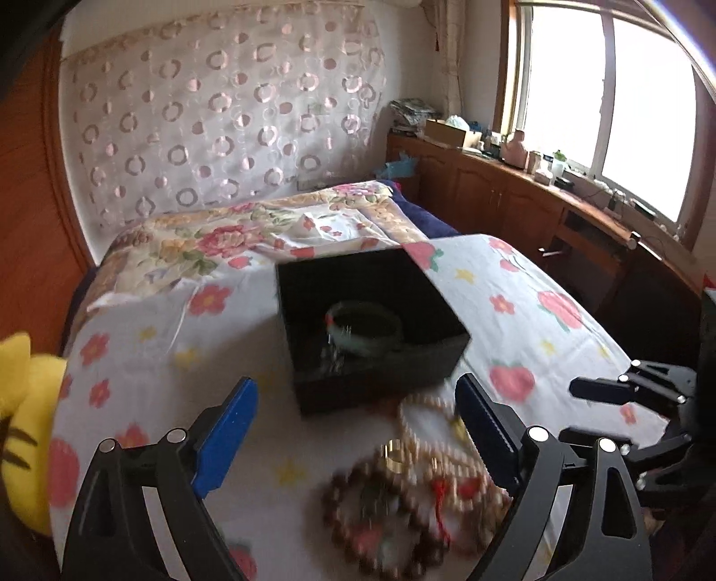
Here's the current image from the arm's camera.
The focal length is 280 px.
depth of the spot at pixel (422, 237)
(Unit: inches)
39.2 in
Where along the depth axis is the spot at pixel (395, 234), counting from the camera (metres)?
0.979 m
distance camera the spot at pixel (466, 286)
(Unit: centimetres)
32.3 cm
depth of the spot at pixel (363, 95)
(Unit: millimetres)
1606 mm
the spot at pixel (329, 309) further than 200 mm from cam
Yes
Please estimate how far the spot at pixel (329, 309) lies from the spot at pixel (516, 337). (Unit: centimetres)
20.3 cm
